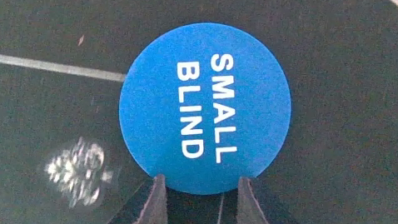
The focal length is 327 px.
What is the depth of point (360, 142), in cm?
9.7
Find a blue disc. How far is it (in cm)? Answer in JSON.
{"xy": [205, 108], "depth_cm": 8.8}
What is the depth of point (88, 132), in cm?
9.5
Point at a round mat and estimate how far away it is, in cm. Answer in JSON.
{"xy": [346, 155], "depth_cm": 9.7}
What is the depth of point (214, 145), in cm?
8.9
